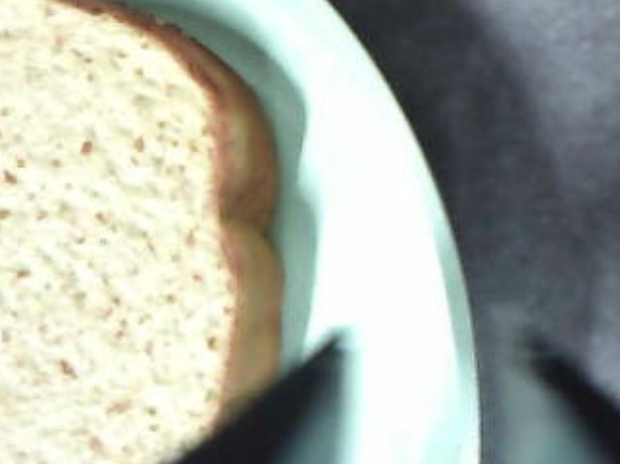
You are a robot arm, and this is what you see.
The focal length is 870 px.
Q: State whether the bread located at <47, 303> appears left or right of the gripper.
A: left
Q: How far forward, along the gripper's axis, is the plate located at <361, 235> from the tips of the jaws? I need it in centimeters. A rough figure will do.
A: about 4 cm
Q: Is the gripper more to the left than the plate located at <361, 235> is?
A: no
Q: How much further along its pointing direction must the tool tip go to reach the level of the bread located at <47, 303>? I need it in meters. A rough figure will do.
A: about 0.04 m
